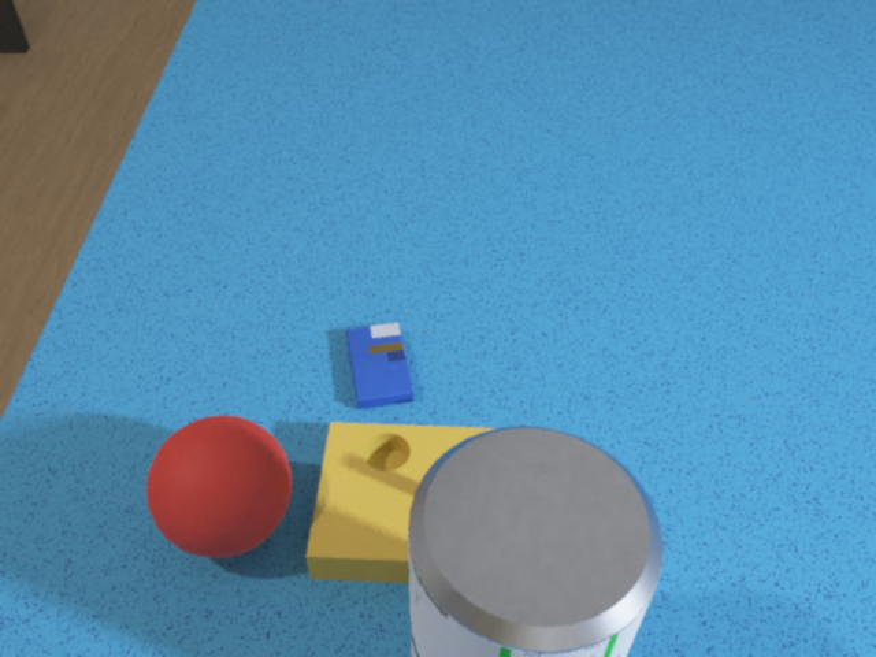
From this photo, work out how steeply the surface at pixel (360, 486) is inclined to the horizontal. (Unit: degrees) Roughly 0°
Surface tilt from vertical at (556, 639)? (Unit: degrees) Roughly 45°
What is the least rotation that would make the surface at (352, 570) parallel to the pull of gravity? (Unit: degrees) Roughly 0°
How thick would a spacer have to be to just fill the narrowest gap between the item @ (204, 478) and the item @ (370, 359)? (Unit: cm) Roughly 5.5cm
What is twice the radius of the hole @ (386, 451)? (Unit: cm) Roughly 2.1cm
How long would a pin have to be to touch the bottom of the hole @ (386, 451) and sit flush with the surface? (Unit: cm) Roughly 1.2cm
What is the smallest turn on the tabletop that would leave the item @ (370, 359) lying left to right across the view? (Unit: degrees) Roughly 79°
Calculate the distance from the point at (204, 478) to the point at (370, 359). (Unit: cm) Roughly 12.5cm
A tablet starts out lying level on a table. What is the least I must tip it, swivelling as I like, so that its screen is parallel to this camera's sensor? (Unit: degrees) Roughly 46°
